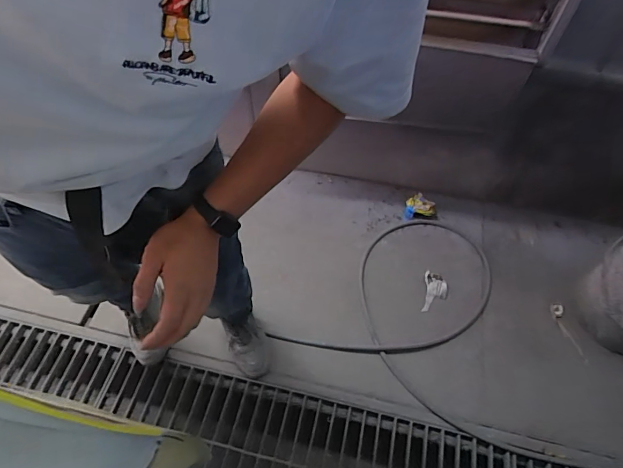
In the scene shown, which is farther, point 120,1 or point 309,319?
point 309,319

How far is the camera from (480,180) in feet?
4.000

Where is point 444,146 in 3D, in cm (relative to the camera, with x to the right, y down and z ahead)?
(37.2, -24.6, 111.5)

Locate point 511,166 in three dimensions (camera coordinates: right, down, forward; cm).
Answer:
(57.4, -19.5, 114.2)

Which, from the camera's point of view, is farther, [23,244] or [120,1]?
[23,244]

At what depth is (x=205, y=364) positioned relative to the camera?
118.1 centimetres

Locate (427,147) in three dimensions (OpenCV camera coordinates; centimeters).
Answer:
(33.8, -25.2, 116.1)

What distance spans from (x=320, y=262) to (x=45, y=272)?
85.1cm

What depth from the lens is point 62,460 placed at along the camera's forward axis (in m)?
0.381

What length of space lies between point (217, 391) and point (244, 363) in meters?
0.110

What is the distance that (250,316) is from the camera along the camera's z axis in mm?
1186

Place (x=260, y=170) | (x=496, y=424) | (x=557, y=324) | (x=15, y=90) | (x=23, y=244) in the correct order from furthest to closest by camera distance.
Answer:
(x=557, y=324) > (x=496, y=424) > (x=23, y=244) > (x=260, y=170) > (x=15, y=90)

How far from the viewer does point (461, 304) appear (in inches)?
47.83

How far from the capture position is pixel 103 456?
433 millimetres

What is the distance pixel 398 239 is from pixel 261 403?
677 millimetres

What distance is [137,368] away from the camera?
3.861 ft

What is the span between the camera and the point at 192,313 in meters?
0.452

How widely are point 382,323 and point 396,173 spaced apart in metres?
0.495

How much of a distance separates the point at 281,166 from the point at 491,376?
1010mm

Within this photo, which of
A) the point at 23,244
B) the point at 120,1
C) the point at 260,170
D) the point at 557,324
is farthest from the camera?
the point at 557,324

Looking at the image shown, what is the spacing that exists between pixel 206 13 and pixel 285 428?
1.117 metres

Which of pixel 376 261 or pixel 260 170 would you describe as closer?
pixel 260 170

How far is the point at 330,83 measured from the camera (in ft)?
1.096
